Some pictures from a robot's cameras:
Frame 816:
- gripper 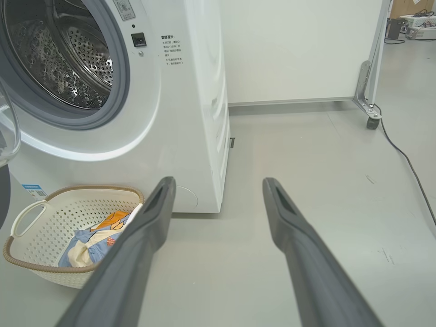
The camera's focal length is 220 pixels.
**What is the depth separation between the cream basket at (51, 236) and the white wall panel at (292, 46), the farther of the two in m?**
It's 0.369 m deeper.

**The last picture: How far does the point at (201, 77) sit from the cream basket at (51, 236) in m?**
~0.544 m

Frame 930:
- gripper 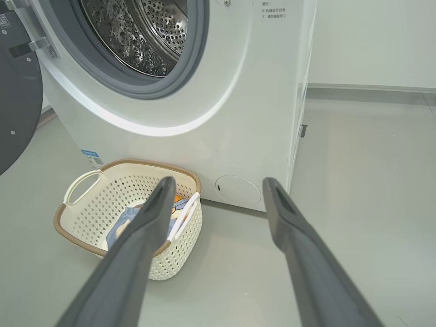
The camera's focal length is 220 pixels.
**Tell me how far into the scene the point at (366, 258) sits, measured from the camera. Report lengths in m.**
Roughly 0.438 m from the viewpoint.

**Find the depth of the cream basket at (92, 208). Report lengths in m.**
The camera is 0.519 m from the cream basket at (92, 208).

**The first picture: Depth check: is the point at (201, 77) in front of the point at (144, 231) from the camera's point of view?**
No.

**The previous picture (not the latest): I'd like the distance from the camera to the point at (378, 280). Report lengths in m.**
0.448 m, roughly.

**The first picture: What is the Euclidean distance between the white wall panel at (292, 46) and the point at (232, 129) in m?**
Around 0.404 m.

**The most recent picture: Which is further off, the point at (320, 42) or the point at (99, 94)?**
The point at (320, 42) is further.

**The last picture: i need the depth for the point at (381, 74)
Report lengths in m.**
Depth: 0.811 m.

